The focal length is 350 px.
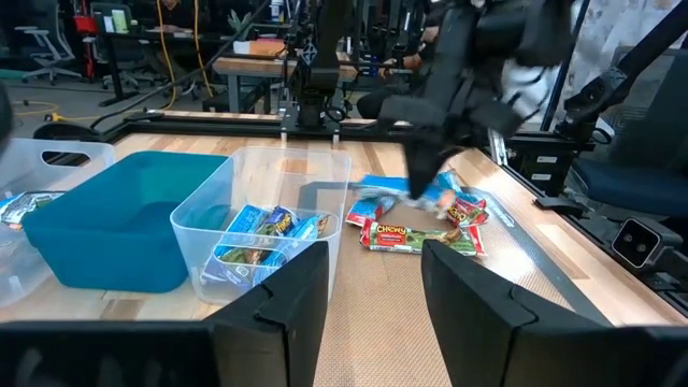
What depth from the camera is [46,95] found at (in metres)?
3.378

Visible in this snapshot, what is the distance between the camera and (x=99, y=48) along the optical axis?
340.6 centimetres

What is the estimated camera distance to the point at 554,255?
411mm

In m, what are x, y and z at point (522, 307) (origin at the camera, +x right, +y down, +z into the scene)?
(0.032, 0.021, 0.064)

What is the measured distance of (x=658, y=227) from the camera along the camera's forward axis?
1.230ft

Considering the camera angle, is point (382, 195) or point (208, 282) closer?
point (208, 282)

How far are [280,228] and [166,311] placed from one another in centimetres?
12.8

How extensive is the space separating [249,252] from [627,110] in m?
2.184

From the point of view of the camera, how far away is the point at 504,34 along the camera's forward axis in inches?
12.65

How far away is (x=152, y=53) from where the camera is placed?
330.1cm

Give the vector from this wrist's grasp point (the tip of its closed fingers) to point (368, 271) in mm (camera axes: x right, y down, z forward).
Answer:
(12, 59, 253)

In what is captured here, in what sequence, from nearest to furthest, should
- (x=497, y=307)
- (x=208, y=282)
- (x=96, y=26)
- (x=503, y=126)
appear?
(x=497, y=307), (x=208, y=282), (x=503, y=126), (x=96, y=26)

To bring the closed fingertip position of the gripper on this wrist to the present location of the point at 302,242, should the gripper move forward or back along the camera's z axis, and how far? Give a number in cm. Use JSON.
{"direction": "forward", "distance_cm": 15.4}

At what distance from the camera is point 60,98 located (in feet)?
10.788

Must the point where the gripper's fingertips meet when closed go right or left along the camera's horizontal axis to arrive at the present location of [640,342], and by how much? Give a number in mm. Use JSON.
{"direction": "right", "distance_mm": 20}

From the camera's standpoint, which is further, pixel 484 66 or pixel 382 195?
pixel 382 195

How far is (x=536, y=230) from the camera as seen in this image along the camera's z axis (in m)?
0.460

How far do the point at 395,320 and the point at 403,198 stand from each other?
0.195 metres

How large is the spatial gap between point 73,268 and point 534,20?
0.449 meters

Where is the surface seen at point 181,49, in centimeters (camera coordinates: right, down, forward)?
(-147.3, -130.4, 307.0)

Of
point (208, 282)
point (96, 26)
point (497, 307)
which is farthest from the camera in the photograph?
point (96, 26)

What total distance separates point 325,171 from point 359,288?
0.276 m

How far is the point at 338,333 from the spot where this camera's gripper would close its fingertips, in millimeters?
202

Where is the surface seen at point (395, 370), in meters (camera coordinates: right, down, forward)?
(0.036, 0.131, 0.261)

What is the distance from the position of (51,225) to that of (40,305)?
0.220ft

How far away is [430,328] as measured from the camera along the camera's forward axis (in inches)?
11.81
